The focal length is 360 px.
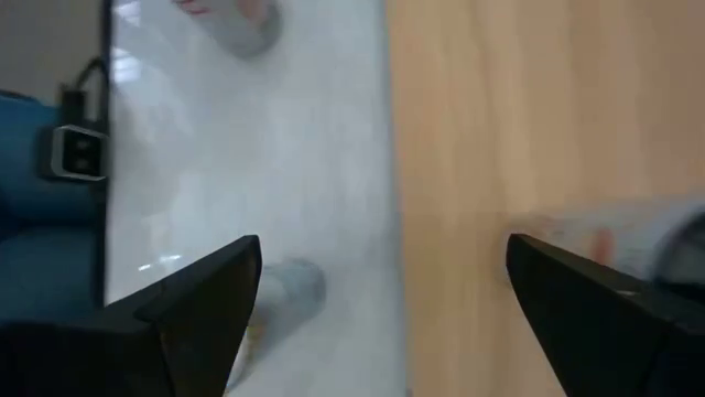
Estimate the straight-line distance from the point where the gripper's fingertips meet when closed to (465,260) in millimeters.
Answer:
139

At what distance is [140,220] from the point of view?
333mm

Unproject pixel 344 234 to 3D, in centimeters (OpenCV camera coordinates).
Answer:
(-0.6, 3.0, 29.4)

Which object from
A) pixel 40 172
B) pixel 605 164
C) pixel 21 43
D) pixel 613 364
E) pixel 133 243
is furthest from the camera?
pixel 21 43

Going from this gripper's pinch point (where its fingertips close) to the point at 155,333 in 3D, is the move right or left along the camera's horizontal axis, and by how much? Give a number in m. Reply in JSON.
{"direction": "left", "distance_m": 0.042}

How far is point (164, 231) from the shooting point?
327 mm

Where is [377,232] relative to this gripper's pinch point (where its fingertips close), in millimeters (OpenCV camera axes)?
(10, 9, 179)

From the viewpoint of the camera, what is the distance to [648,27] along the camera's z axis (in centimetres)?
22.1

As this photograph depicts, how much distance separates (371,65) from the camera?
0.300 metres

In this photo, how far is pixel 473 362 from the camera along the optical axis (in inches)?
8.86

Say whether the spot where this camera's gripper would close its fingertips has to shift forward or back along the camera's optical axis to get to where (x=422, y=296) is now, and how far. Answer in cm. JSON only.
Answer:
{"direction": "forward", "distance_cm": 12.6}

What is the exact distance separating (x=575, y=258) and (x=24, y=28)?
1614mm

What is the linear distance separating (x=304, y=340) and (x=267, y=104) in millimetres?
205

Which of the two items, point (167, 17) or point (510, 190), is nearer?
point (510, 190)

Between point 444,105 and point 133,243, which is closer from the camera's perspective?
point 444,105

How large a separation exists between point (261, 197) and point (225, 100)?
0.097 m

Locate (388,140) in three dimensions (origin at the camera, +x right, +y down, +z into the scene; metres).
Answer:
(0.030, -0.047, 0.292)

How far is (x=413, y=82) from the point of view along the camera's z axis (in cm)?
24.7

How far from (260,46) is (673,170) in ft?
1.018

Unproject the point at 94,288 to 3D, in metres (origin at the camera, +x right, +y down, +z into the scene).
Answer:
(-0.245, 0.085, 0.335)

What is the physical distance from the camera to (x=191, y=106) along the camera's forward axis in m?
0.331

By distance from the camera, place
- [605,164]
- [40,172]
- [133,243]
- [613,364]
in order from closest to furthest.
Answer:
[613,364]
[605,164]
[40,172]
[133,243]

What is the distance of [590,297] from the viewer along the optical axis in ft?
0.255

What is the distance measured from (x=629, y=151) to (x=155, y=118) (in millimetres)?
381

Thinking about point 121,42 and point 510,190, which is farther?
point 121,42

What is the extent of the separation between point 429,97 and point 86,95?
12.44 inches

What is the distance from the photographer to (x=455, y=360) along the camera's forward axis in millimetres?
227
